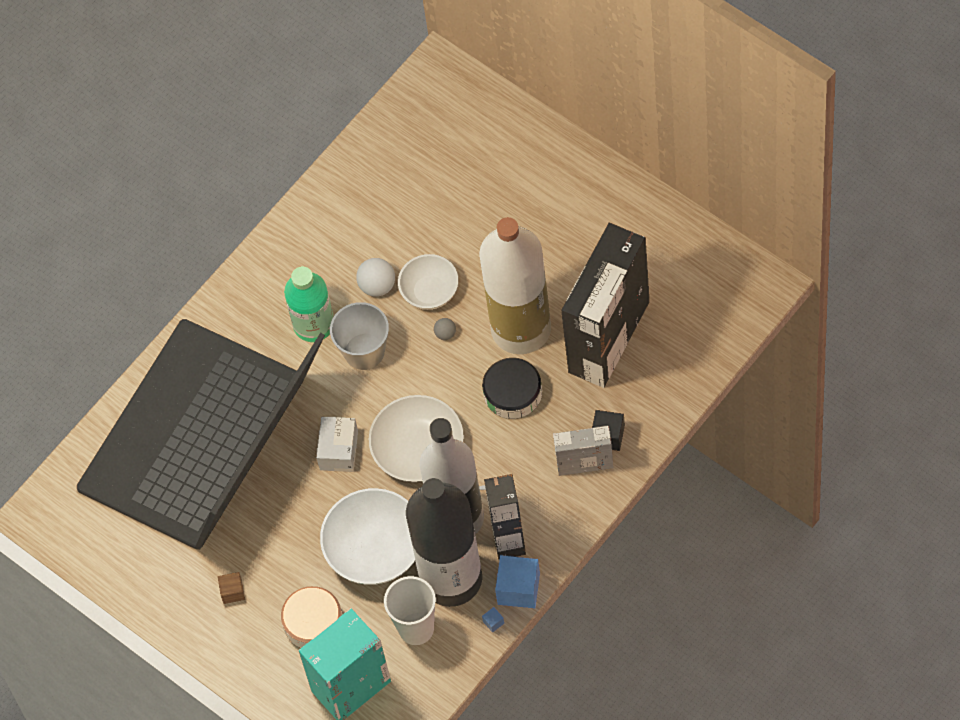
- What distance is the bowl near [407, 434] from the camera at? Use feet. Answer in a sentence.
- The depth is 17.0 feet.
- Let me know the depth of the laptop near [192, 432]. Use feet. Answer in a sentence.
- I'd say 17.1 feet.
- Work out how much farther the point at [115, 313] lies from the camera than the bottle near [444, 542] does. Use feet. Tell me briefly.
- About 4.8 feet further away.
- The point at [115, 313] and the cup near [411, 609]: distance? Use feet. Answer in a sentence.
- That's roughly 4.7 feet.
